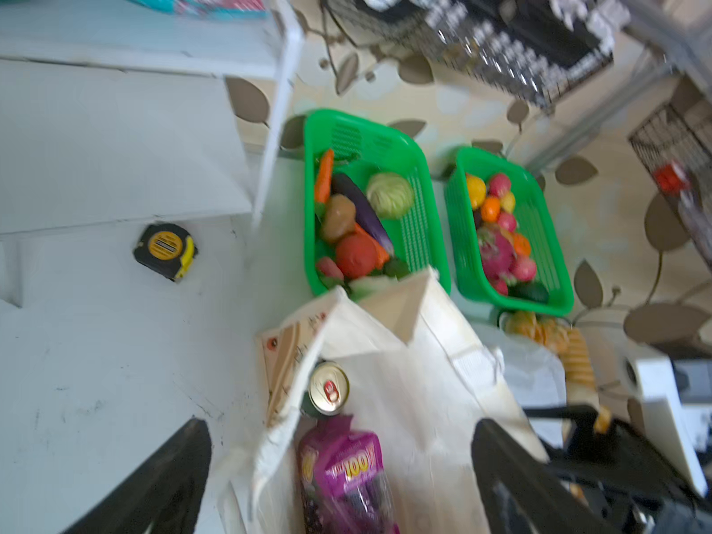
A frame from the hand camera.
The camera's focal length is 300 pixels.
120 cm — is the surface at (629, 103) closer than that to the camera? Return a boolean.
True
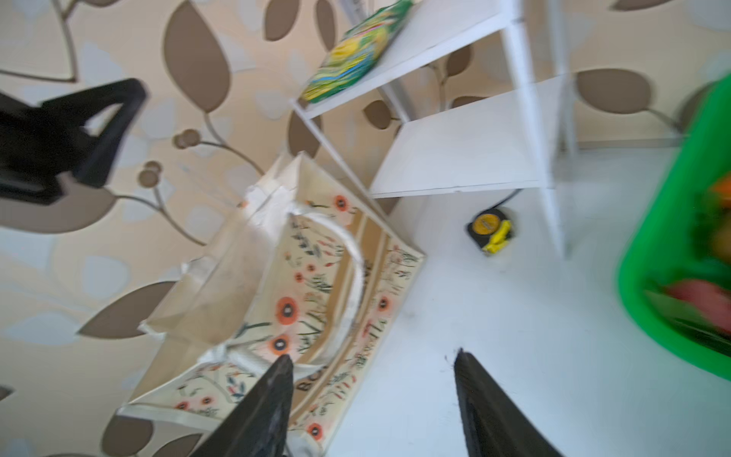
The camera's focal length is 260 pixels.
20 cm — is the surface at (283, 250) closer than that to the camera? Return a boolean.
False
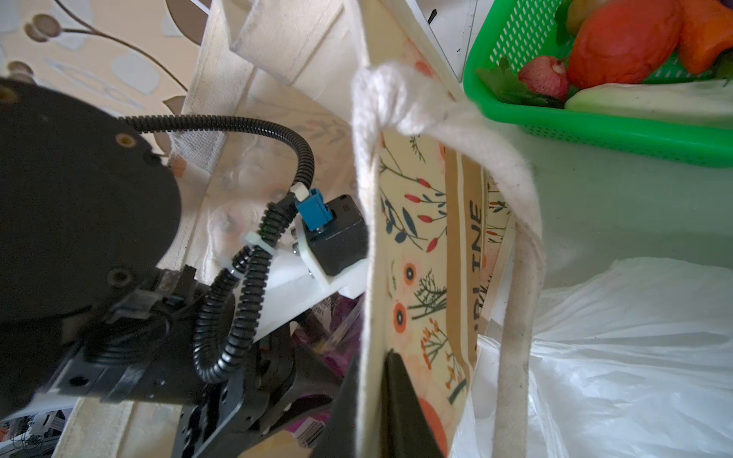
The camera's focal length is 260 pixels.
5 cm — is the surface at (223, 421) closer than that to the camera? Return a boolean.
False
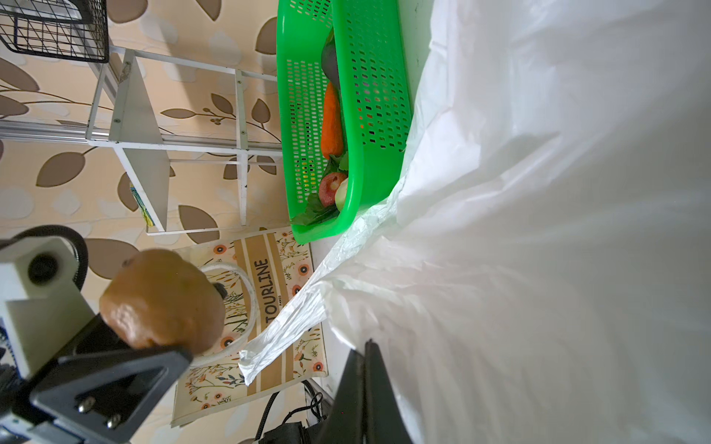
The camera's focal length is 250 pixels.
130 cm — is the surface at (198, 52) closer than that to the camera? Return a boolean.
True
